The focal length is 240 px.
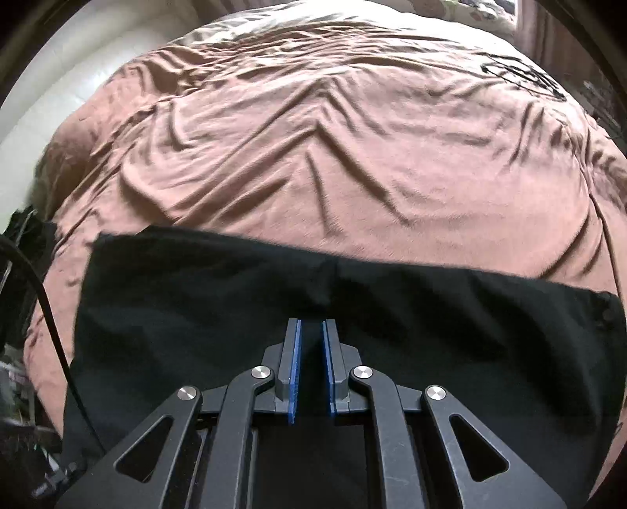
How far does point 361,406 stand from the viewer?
6.6 centimetres

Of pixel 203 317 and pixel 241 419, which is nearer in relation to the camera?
pixel 241 419

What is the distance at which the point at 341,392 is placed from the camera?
0.232ft

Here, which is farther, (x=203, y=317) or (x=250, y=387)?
(x=203, y=317)

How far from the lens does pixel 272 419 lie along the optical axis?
0.064 metres

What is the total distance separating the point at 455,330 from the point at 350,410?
9.6 cm

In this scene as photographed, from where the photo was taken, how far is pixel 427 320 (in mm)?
133

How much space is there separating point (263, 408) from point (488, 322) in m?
0.136

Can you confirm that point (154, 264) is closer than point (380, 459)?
No

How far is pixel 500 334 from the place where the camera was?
11.9cm

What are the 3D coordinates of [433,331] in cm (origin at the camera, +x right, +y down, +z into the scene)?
(7.0, 3.6, 13.1)

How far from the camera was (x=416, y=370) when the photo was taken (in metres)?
0.124

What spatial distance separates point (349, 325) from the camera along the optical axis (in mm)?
137

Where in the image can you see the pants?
(235, 313)

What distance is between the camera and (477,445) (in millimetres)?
44

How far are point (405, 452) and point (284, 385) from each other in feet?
0.138

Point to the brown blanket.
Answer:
[314,137]

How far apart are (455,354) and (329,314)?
8.2cm

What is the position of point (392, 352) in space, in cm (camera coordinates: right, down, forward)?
(4.4, 4.6, 13.0)
